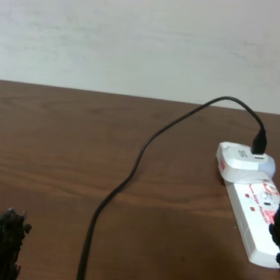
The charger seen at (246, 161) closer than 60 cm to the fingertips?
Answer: Yes.
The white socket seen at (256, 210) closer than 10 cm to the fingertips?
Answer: No.
